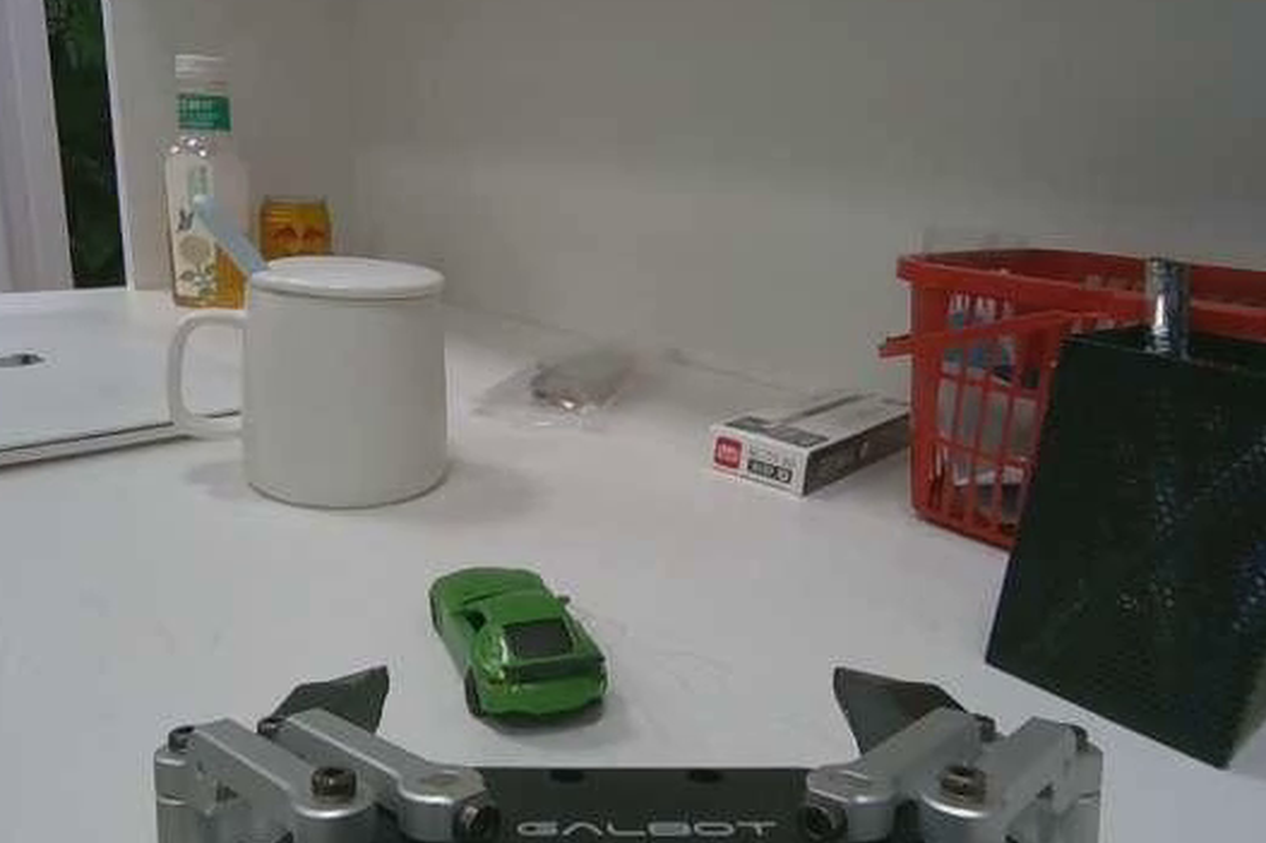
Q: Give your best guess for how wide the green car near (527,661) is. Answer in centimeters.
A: Best guess: 3.4 cm.
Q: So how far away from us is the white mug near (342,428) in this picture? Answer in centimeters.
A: 39.5 cm or so.
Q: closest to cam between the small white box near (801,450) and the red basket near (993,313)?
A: the red basket
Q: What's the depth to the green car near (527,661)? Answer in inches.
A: Estimated at 10.1 in.
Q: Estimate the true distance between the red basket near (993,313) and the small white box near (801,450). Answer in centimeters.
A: Estimated: 11.1 cm.
